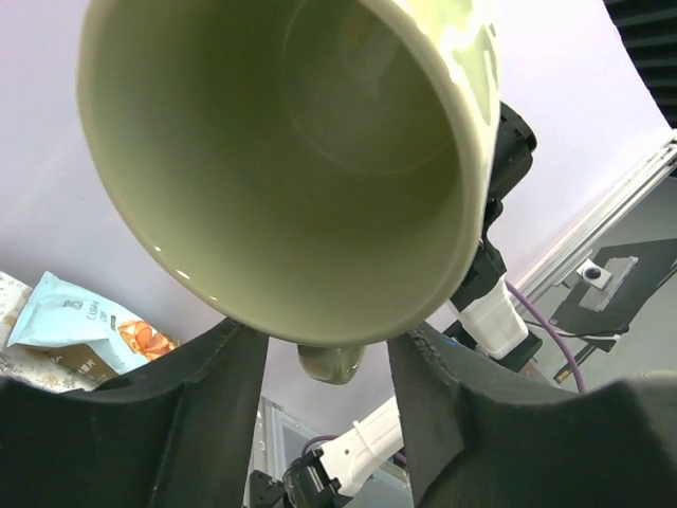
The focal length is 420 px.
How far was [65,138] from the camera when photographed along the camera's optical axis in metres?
0.61

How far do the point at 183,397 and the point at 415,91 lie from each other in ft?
0.38

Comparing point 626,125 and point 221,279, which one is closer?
point 221,279

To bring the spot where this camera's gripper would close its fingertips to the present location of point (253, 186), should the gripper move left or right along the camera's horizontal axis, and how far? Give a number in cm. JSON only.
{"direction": "left", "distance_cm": 2.3}

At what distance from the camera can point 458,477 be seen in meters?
0.07

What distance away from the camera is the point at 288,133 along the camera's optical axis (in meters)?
0.15

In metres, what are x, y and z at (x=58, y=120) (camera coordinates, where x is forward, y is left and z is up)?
(0.602, 0.399, 0.202)

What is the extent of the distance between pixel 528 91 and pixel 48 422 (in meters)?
0.82

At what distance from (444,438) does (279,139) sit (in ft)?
0.36

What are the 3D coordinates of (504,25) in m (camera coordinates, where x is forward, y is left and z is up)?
(0.655, -0.278, 0.370)

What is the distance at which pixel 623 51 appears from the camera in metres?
0.71

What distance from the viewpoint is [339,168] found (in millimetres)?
153

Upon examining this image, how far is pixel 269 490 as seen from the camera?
2.072 feet

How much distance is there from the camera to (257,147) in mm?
135

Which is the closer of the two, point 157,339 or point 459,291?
point 459,291

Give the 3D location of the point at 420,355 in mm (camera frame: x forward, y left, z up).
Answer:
(92, -20, -22)

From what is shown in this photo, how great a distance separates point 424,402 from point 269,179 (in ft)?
0.28

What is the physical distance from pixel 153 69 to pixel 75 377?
59.7 centimetres

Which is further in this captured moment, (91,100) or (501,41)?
(501,41)

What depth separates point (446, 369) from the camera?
82 mm

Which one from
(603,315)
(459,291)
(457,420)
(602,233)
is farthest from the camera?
(602,233)

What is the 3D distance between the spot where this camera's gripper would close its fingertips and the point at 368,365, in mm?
763

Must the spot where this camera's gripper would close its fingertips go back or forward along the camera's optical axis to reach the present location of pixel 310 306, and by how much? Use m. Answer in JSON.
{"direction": "back", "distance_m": 0.039}

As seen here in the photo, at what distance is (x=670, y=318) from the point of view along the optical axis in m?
1.67

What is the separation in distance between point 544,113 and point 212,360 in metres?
0.80

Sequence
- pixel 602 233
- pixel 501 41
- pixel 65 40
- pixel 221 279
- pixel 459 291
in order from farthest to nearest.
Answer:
1. pixel 602 233
2. pixel 501 41
3. pixel 65 40
4. pixel 459 291
5. pixel 221 279

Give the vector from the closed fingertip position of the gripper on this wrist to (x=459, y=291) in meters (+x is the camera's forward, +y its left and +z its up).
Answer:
(0.197, -0.109, -0.010)
